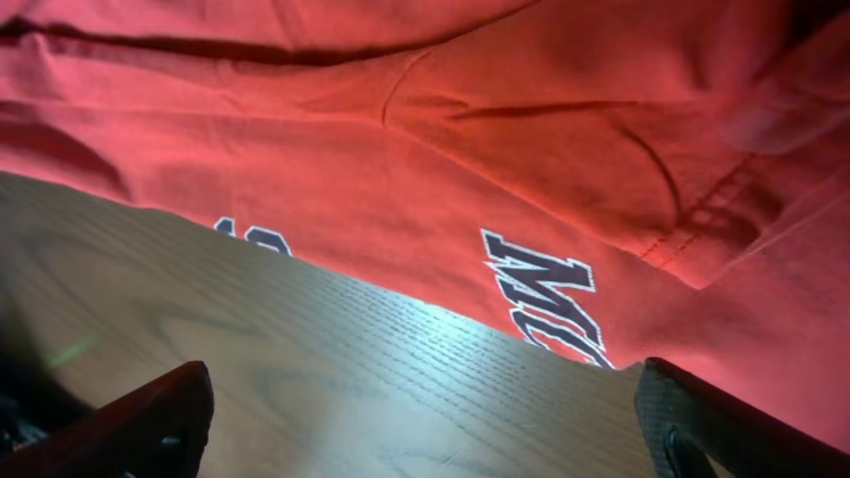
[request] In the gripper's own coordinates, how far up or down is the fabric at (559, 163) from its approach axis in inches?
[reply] 1.3 up
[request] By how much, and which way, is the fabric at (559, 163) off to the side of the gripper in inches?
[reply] 1.9 right
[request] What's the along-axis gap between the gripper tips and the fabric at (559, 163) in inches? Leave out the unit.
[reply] 3.0
